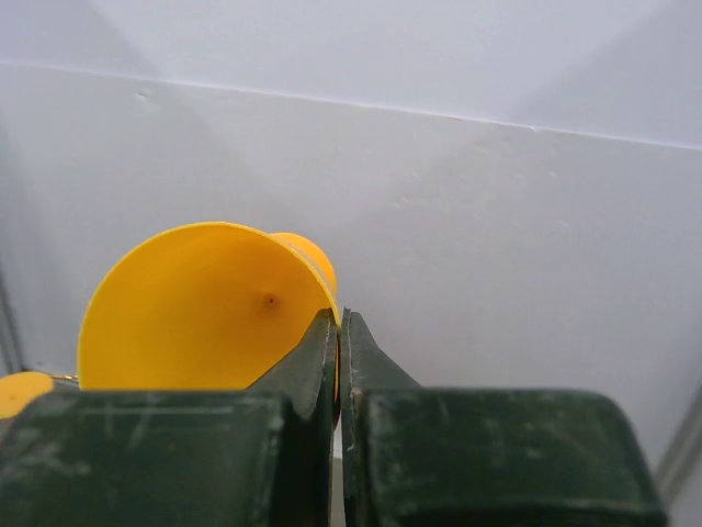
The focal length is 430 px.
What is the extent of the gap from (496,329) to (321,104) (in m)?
0.393

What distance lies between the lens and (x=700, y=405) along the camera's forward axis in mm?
569

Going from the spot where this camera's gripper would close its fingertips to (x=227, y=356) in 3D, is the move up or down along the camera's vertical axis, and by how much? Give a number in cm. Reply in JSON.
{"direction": "down", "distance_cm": 1.9}

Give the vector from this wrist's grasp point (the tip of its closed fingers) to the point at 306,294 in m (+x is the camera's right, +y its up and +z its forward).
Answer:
(-0.014, 0.007, 0.034)

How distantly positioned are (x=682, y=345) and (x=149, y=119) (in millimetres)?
800

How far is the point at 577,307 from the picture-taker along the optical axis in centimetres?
57.4

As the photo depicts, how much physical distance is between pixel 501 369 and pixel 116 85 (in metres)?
0.704

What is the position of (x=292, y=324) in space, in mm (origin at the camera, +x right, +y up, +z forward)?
(-24, -25, 194)

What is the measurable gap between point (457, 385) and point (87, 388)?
61.5 centimetres

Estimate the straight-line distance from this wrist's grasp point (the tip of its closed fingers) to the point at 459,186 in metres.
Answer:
0.449

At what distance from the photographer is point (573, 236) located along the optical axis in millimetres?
541

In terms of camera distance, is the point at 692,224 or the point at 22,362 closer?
the point at 692,224

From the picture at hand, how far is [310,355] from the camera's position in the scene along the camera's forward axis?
10.0cm

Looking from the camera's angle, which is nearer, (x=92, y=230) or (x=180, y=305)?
(x=180, y=305)

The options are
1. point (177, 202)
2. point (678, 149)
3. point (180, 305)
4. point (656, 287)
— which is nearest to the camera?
point (180, 305)

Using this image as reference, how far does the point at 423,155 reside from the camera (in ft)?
1.808

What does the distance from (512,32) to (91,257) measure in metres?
0.736

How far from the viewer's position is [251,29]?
0.549 m

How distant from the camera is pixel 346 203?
60.3cm

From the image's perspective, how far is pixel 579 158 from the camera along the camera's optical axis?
50.5 centimetres

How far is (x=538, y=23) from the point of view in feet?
1.529

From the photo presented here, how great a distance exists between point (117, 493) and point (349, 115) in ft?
1.868

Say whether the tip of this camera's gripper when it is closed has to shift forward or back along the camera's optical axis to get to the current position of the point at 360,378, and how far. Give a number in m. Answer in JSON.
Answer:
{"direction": "back", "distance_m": 0.064}

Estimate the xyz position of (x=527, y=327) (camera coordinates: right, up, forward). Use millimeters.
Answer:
(256, -83, 604)

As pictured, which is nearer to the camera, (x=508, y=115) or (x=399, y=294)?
(x=508, y=115)

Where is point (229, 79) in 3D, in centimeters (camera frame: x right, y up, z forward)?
(-15.6, 25.5, 58.0)

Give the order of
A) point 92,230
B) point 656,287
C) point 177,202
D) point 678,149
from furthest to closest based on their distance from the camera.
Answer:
point 92,230 → point 177,202 → point 656,287 → point 678,149
